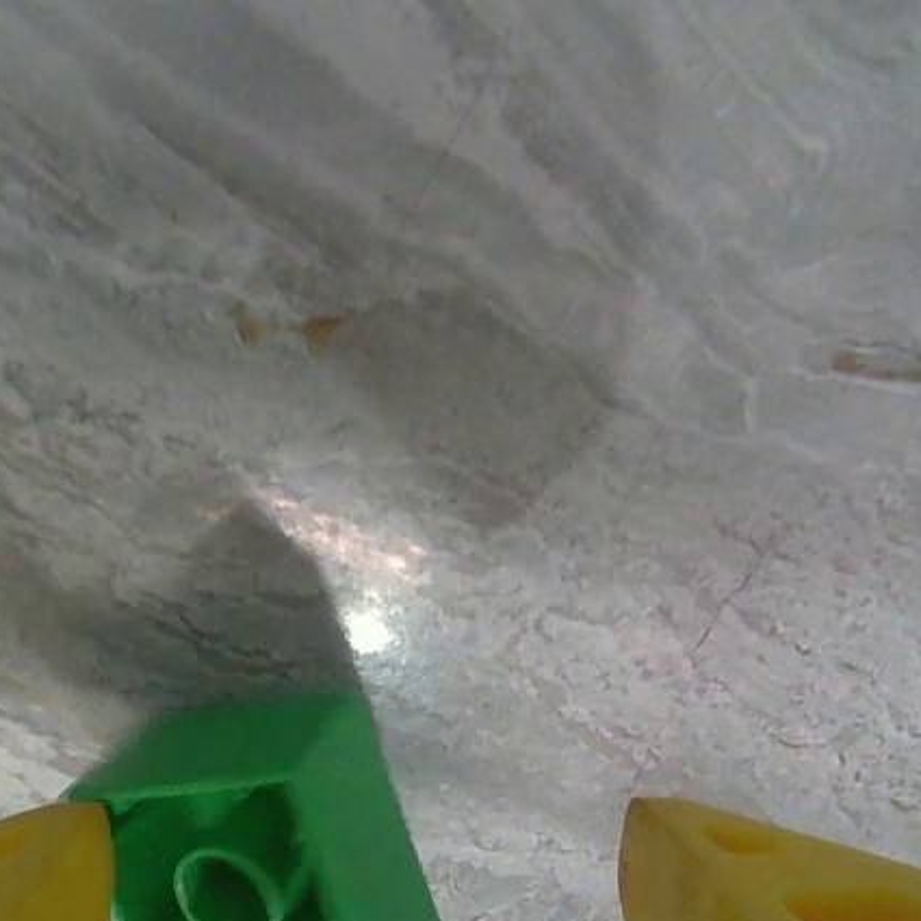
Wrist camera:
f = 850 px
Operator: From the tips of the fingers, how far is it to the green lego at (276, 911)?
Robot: Looks like 1.2cm.
